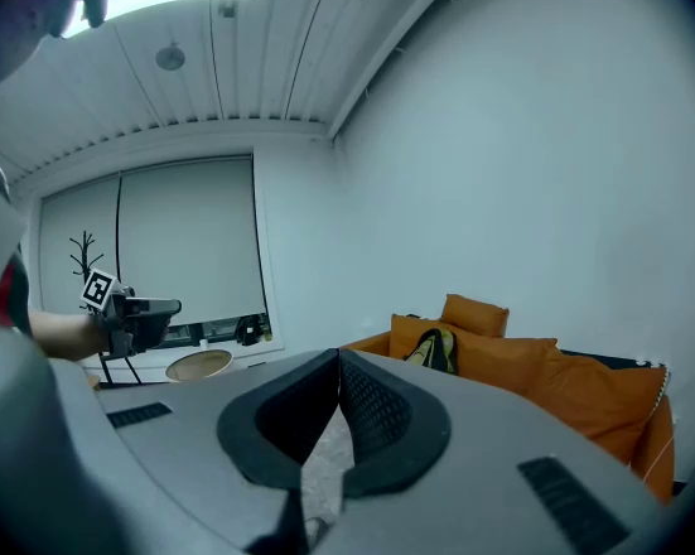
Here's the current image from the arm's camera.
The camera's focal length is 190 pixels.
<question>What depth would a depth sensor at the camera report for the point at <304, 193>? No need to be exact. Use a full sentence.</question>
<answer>From where the picture was taken, the point at <304, 193> is about 1.9 meters away.</answer>
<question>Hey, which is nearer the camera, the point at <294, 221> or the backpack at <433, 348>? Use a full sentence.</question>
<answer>Of the point at <294, 221> and the backpack at <433, 348>, the shallower in depth is the backpack at <433, 348>.</answer>
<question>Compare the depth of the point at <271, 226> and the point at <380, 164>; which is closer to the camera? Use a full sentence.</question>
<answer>Comparing the point at <271, 226> and the point at <380, 164>, the smaller distance from the camera belongs to the point at <380, 164>.</answer>
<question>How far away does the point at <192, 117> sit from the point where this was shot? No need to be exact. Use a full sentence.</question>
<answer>The camera sees the point at <192, 117> at a depth of 1.2 meters.</answer>
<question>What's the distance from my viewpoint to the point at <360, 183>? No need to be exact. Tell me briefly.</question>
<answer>The camera depth at the point at <360, 183> is 1.8 meters.</answer>
